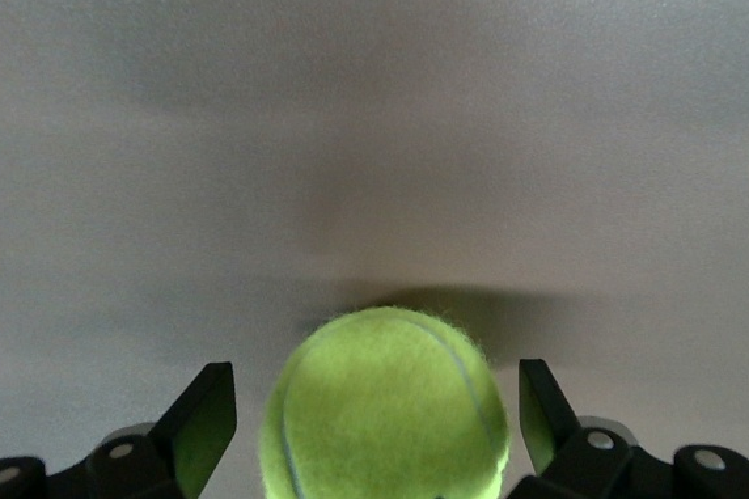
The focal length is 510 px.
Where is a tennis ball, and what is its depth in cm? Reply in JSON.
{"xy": [385, 407], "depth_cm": 12.0}
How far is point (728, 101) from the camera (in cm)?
13.5
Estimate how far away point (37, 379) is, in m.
0.18
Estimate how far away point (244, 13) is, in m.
0.13
